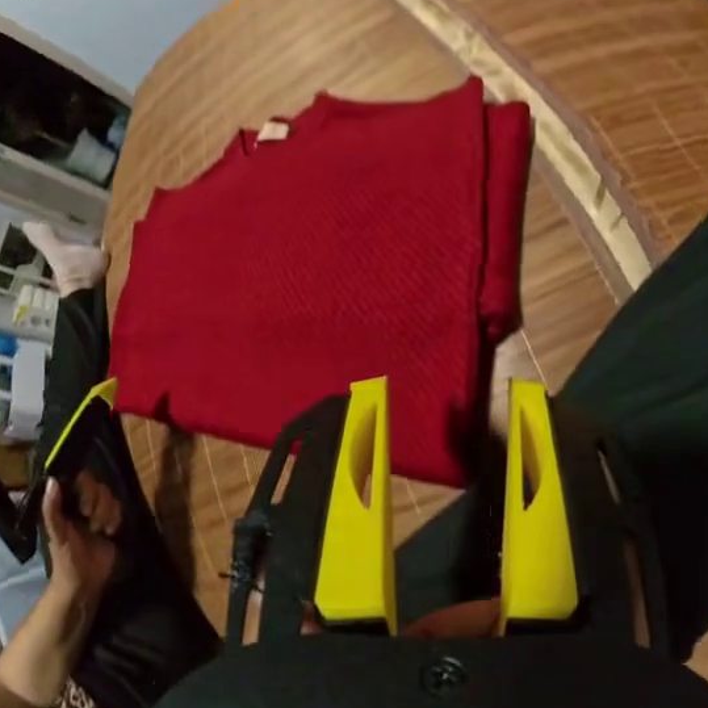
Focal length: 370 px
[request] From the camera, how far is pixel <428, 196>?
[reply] 0.293 m
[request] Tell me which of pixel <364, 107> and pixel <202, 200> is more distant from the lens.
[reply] pixel <202, 200>
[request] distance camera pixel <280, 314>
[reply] 0.346 m
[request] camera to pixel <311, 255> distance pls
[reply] 0.345 m
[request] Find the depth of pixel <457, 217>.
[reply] 0.269 m
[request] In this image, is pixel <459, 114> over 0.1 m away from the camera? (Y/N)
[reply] Y
